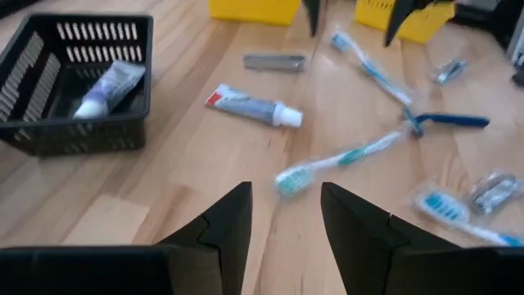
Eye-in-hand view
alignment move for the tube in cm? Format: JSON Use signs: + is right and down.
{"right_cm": -15.6, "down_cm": -2.5}
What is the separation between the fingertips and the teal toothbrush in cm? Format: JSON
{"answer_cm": 15.0}
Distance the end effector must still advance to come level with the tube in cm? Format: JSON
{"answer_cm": 15.2}
